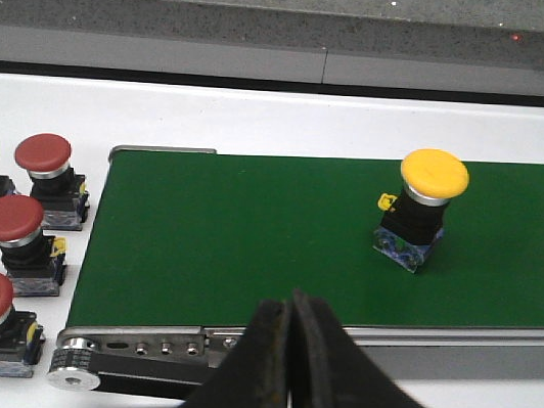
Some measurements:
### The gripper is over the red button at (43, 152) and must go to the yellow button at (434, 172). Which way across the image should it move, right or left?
right

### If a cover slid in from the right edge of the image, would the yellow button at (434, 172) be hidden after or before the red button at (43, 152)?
before

